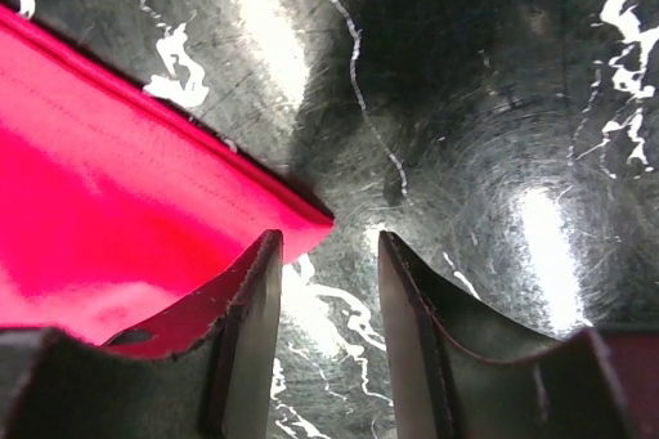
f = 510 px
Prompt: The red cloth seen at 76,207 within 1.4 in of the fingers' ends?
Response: Nope.

